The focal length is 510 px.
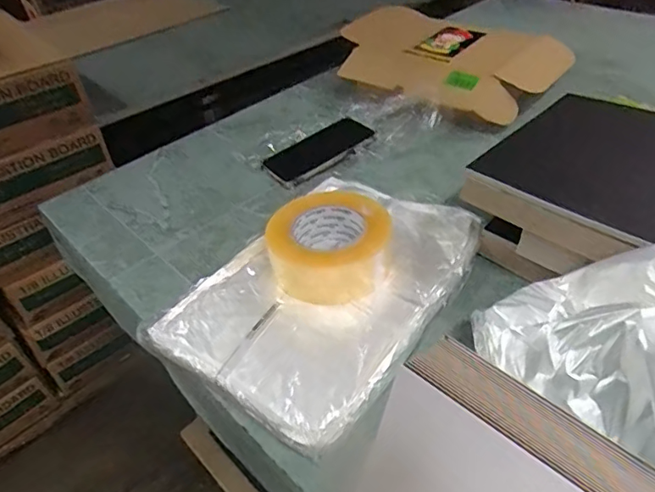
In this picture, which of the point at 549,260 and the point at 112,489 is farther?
the point at 112,489

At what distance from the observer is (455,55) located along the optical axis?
86.0cm

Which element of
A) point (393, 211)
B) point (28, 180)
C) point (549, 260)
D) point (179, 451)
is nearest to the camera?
point (549, 260)

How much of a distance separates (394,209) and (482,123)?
254mm

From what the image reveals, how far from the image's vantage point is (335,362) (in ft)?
1.516

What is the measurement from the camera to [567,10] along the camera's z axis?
122.3 cm

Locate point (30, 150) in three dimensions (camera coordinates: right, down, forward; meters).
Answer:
(-0.650, -0.208, 1.107)

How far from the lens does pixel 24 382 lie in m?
1.296

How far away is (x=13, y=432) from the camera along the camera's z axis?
137.8 centimetres

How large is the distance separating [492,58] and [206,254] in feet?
1.827

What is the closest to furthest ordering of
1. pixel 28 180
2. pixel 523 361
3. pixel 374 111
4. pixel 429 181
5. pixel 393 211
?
1. pixel 523 361
2. pixel 393 211
3. pixel 429 181
4. pixel 374 111
5. pixel 28 180

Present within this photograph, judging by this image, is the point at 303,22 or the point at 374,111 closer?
the point at 374,111

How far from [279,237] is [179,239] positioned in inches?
7.39

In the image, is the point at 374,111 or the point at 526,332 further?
the point at 374,111

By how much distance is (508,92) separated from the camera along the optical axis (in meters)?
0.783

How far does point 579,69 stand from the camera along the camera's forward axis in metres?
0.909

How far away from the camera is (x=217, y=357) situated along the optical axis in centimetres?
48.6

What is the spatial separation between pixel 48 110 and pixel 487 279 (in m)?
0.995

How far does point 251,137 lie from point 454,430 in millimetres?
659

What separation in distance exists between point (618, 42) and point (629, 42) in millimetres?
23

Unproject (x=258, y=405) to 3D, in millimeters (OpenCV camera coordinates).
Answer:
(-60, 140, 443)

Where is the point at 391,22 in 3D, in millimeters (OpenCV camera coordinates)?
(120, -420, 952)

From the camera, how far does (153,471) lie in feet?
4.375
